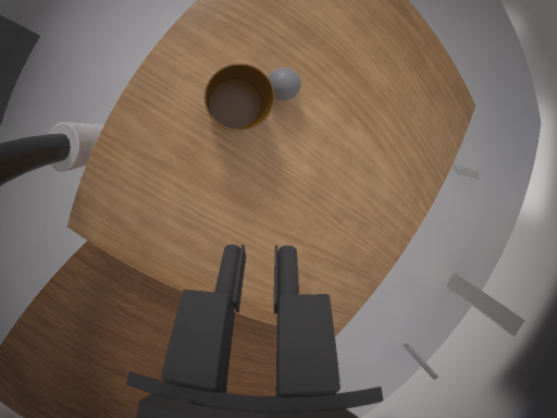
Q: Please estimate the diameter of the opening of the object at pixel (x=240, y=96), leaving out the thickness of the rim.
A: 9.3 cm
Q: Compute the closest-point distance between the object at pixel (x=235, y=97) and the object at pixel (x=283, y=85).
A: 0.8 cm
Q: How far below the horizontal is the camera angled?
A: 66°
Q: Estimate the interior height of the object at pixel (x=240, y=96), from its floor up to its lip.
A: 7.0 cm
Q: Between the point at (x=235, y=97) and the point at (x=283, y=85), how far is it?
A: 8.3 cm
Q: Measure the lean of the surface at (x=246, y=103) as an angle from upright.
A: 90°
